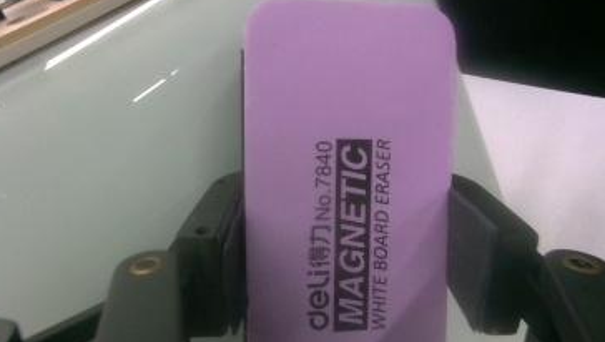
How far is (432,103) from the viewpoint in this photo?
8.5 cm

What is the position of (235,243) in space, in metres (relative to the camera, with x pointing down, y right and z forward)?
(0.015, -0.014, 0.076)

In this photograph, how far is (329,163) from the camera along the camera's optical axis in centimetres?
8.3

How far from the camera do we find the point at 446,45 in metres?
0.08

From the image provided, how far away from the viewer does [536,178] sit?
35.9cm

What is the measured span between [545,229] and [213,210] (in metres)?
0.34

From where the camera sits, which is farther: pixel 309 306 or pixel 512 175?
pixel 512 175

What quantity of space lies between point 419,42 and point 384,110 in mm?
18

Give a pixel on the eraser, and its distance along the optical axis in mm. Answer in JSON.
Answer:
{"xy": [349, 183], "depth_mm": 84}

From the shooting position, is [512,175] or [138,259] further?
[512,175]

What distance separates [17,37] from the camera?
112.4cm

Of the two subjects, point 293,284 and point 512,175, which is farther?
point 512,175

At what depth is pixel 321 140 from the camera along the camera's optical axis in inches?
3.25

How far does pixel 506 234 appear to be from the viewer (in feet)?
0.23

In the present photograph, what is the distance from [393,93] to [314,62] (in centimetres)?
1.9

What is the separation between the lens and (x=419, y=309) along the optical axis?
86mm

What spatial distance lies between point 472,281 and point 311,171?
0.04 metres

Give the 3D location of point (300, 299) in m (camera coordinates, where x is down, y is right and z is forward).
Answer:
(0.030, -0.001, 0.084)
